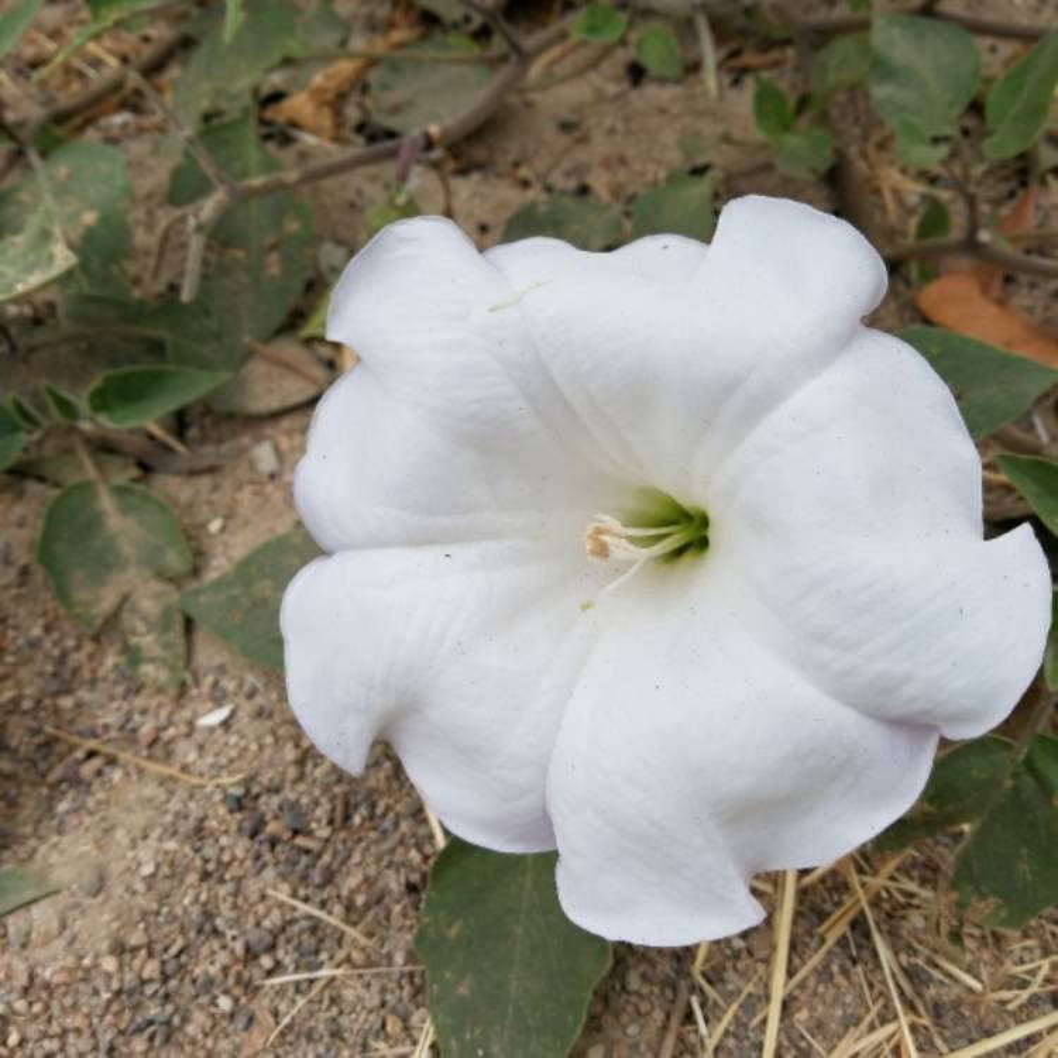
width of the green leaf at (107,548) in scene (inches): 1.2
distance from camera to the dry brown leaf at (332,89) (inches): 22.4
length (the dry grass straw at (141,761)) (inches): 1.7
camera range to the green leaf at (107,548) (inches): 18.9
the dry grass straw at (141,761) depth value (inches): 18.1
